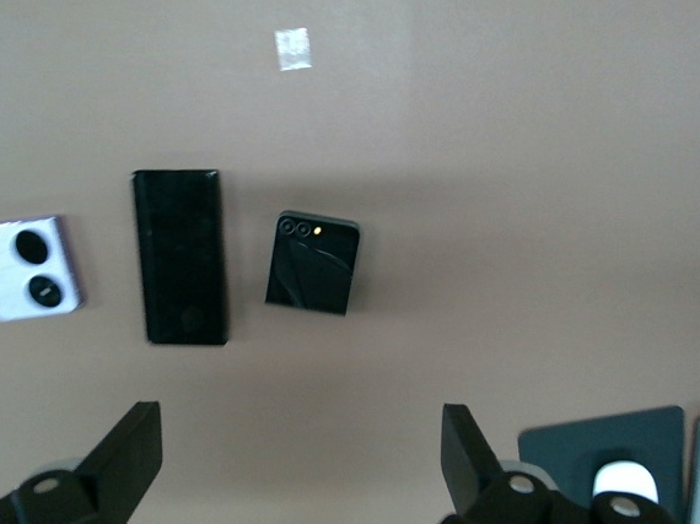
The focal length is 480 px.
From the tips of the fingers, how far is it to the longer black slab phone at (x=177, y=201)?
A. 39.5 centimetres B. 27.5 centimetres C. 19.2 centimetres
B. 27.5 centimetres
